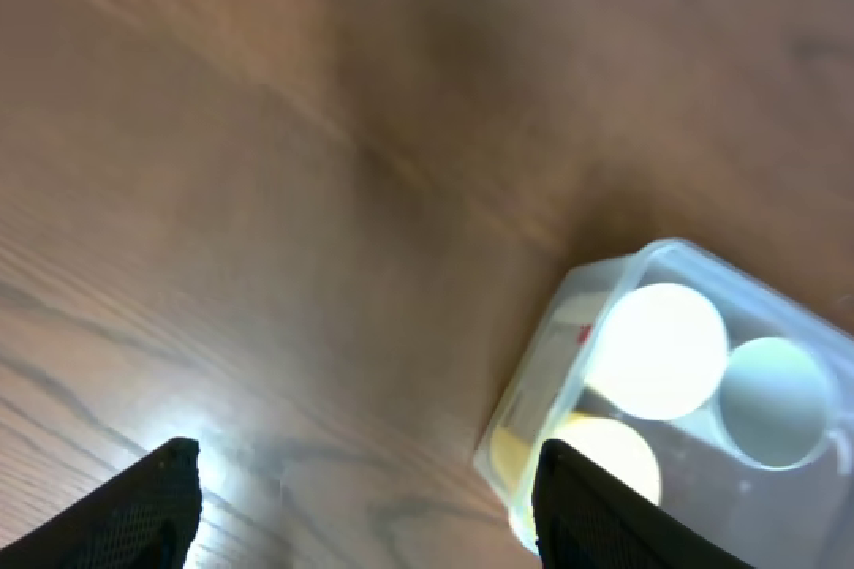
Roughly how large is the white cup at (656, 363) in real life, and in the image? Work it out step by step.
Actual size ≈ 7.6 cm
Opposite edges: (639, 416), (682, 287)
Size in pixels = √((682 - 639)² + (416 - 287)²) = 136 px
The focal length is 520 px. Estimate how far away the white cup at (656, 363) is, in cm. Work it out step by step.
Depth = focal length × actual size / size in pixels = 520 × 7.6 / 136 = 29.1 cm
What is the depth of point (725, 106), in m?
0.39
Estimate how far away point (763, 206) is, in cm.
39.2
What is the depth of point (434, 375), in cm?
35.9
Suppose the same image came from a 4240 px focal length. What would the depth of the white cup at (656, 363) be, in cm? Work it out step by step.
Depth = focal length × actual size / size in pixels = 4240 × 7.6 / 136 = 236.9 cm
